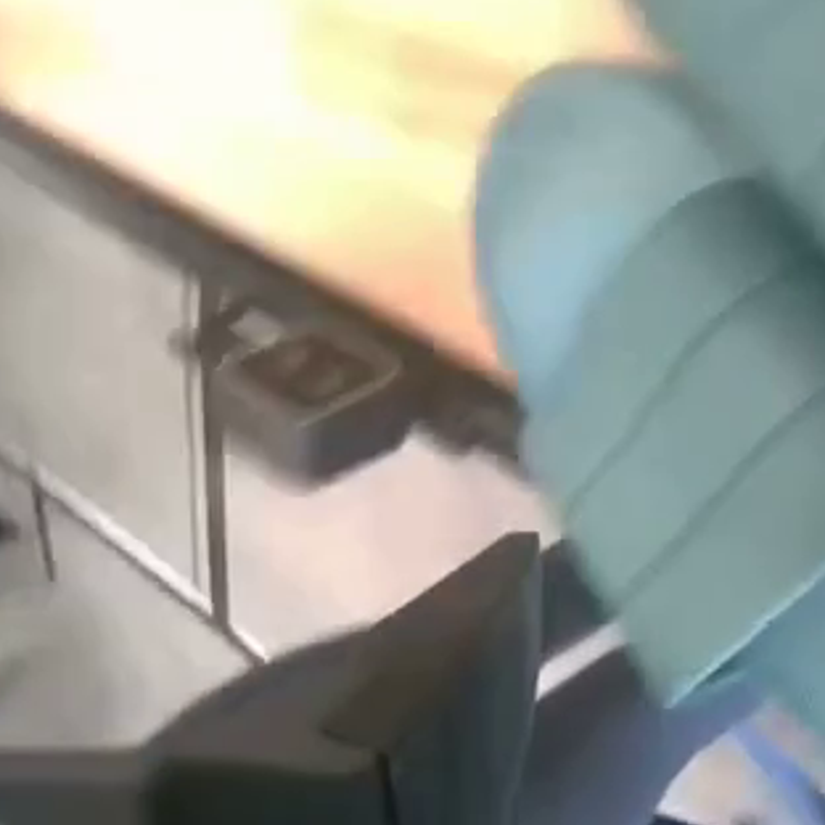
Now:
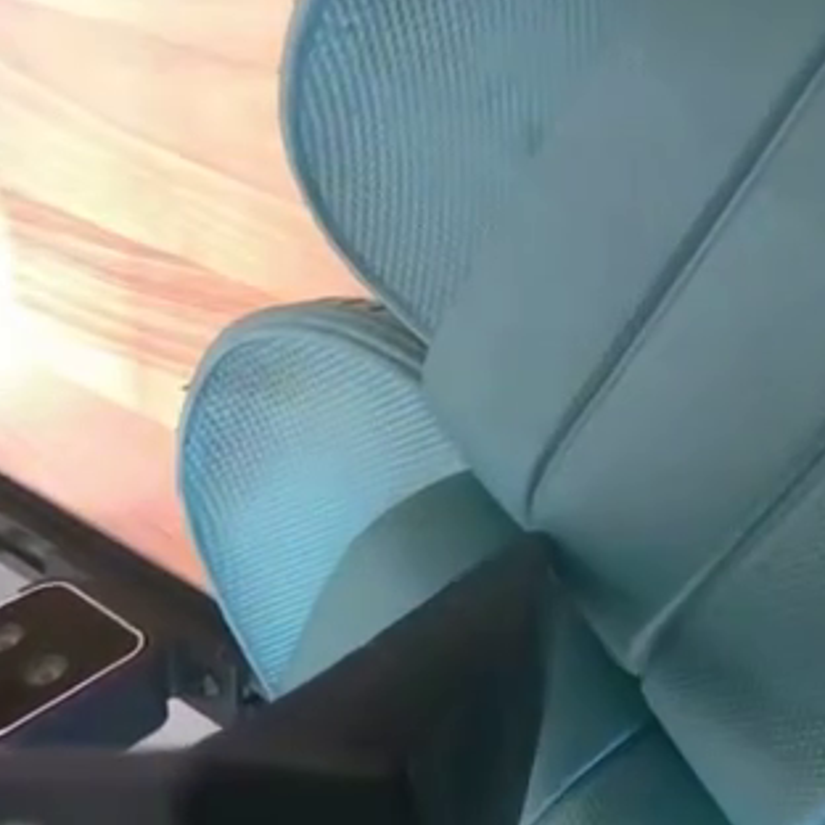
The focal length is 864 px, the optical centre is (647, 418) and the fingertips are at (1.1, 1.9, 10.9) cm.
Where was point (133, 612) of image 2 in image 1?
[382, 352]
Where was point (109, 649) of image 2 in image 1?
[371, 374]
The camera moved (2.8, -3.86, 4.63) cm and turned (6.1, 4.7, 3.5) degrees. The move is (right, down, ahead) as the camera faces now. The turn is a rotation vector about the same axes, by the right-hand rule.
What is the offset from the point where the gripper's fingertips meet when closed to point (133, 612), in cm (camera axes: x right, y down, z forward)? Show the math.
Match in image 1: (382, 352)
Lens distortion: small
Without the rotation = (382, 352) rotated by (-6.1, -4.7, -3.5) degrees = (302, 462)
Disparity in x = 302 - 133 = 169 px
Pixels from centre = 302 - 647 = -345 px
Depth = (focal length * move right - pixels from centre * move ahead) / disparity = (864 * 2.8 - (-345) * 4.63) / 169 = (2419.2 - (-1597.35)) / 169 = 4016.55 / 169 = 23.8 cm
Right of the camera: about -14.3 cm
Down from the camera: about 5.4 cm
Offset = (right, down, depth) - fingertips = (-14.3, 5.4, 23.8) - (1.1, 1.9, 10.9) = (-15.4, 3.5, 12.9) cm
Is that point where the fingertips would close? no
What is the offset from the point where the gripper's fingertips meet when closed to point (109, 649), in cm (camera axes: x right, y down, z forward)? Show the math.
Match in image 1: (371, 374)
Lens distortion: small
Without the rotation = (371, 374) rotated by (-6.1, -4.7, -3.5) degrees = (291, 486)
Disparity in x = 291 - 109 = 182 px
Pixels from centre = 291 - 647 = -356 px
Depth = (focal length * move right - pixels from centre * move ahead) / disparity = (864 * 2.8 - (-356) * 4.63) / 182 = (2419.2 - (-1648.28)) / 182 = 4067.48 / 182 = 22.3 cm
Right of the camera: about -14.0 cm
Down from the camera: about 6.0 cm
Offset = (right, down, depth) - fingertips = (-14.0, 6.0, 22.3) - (1.1, 1.9, 10.9) = (-15.1, 4.1, 11.4) cm
Is that point where the fingertips would close? no
